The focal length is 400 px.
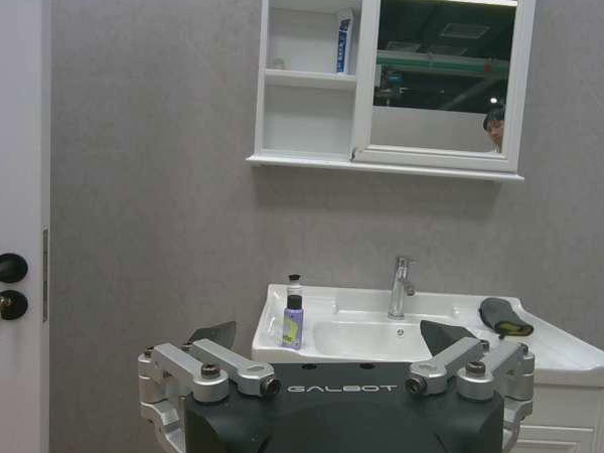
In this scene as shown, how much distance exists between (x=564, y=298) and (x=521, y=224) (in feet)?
0.943

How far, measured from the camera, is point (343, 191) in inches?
48.47

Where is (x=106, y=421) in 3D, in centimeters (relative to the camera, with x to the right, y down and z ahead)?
(-64.5, 64.2, 129.0)

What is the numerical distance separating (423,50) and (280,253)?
718 mm

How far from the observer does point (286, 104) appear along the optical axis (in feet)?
3.969

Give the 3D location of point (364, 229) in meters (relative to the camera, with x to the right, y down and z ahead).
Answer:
(0.198, 0.008, 1.241)

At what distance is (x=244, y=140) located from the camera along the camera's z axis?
1.220 m

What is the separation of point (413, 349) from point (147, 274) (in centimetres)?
84.3

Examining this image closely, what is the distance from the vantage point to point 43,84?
0.674 m

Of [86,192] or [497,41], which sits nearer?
[497,41]

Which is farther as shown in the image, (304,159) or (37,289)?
(304,159)

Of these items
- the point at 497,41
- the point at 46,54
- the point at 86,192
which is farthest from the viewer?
the point at 86,192

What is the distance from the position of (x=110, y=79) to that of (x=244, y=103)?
40.7 centimetres

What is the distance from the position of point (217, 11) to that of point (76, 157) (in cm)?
61.5

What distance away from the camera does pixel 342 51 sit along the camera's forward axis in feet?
3.835

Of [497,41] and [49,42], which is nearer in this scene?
[49,42]

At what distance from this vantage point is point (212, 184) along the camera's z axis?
123.0 cm

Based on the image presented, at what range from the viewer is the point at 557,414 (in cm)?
81.1

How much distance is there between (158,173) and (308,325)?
2.127ft

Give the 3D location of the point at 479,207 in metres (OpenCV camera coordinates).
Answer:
(0.560, -0.059, 1.238)

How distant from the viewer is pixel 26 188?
67.3 centimetres

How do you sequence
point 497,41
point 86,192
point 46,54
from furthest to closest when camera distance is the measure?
1. point 86,192
2. point 497,41
3. point 46,54

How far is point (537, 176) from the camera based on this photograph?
4.040ft
